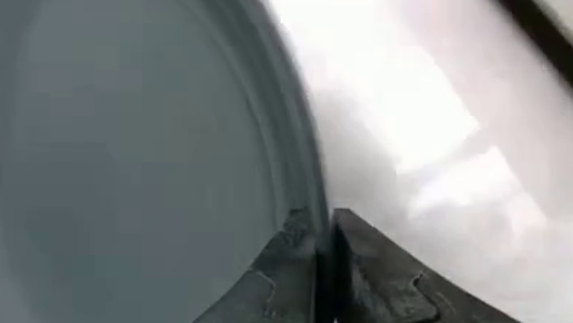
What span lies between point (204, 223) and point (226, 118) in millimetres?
31

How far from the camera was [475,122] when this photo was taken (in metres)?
0.178

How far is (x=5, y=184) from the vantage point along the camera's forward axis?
0.564ft

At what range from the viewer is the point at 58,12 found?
150 millimetres

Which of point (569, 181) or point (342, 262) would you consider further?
point (569, 181)

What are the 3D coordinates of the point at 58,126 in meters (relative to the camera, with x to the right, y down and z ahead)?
(-0.077, -0.012, 0.157)

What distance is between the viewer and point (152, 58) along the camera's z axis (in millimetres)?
136

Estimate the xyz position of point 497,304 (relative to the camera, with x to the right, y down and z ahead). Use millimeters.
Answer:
(74, 50, 166)

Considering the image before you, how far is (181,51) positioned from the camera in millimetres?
131

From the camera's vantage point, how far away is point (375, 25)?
20.0 centimetres

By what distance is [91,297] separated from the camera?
15.5cm

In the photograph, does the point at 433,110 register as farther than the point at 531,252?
Yes

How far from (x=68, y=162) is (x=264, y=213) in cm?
7.6

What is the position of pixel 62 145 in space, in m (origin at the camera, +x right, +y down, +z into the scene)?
(-0.076, -0.005, 0.157)

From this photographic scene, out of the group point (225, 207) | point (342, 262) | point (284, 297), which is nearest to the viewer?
point (284, 297)

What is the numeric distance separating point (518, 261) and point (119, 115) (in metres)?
0.143

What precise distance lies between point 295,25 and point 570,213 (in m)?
0.134

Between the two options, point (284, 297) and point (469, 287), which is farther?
point (469, 287)

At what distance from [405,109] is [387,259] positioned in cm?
12.2

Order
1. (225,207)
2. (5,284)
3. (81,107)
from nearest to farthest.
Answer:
(225,207) → (81,107) → (5,284)

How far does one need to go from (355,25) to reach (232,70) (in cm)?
9.6

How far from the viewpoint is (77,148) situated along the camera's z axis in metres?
0.154

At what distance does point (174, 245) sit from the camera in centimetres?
13.9
